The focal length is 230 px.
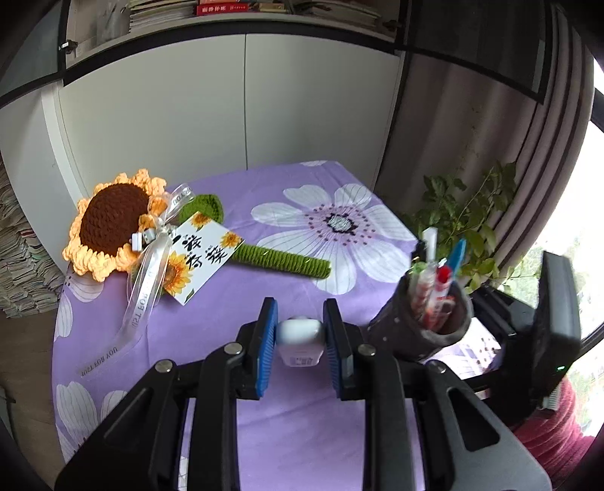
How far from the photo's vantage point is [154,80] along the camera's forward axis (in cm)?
35.8

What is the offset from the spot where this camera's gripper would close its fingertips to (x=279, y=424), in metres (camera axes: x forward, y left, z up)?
(0.031, 0.021, -0.124)

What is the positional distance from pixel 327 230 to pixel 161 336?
10.41 inches

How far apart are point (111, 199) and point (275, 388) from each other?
0.315 metres

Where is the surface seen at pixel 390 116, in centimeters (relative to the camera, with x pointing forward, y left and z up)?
(71.6, -32.4, 48.1)

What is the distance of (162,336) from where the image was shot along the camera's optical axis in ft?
0.673

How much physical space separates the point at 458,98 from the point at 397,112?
11.12 inches

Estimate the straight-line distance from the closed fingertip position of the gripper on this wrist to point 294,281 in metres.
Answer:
0.145

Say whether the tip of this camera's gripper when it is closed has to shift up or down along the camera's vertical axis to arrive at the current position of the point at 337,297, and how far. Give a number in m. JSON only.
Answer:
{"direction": "down", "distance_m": 0.024}

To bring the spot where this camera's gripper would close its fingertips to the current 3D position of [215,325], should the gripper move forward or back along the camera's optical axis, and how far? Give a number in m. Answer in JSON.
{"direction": "forward", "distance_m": 0.095}

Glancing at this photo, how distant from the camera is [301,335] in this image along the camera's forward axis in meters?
0.107

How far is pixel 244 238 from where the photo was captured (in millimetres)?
318

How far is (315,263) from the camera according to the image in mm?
272

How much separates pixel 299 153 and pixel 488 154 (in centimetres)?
60.4

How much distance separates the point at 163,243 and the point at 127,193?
122 mm

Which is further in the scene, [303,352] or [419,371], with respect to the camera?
[303,352]

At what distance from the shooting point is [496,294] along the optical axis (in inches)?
6.48

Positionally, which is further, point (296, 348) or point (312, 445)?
point (312, 445)

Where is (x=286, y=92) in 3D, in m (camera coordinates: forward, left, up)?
(0.535, 0.045, 0.425)

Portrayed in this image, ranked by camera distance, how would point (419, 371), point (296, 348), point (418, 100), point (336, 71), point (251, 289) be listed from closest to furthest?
1. point (419, 371)
2. point (296, 348)
3. point (251, 289)
4. point (336, 71)
5. point (418, 100)

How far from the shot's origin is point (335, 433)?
0.520 ft

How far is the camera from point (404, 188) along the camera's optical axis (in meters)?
0.854

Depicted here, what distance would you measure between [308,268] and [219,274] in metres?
0.109

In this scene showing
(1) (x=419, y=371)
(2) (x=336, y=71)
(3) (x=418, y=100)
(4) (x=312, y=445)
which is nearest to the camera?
(1) (x=419, y=371)

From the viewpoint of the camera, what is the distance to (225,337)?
0.217 meters

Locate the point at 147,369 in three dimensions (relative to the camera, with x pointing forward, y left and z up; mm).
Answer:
(175, 162, -128)

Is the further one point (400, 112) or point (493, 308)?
point (400, 112)
